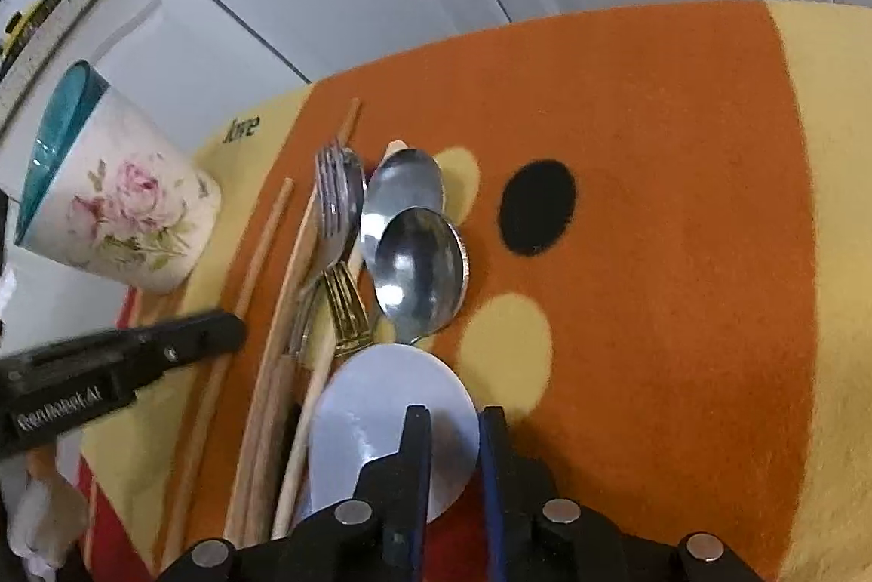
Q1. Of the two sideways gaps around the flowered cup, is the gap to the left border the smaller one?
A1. yes

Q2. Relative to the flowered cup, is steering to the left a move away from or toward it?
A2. toward

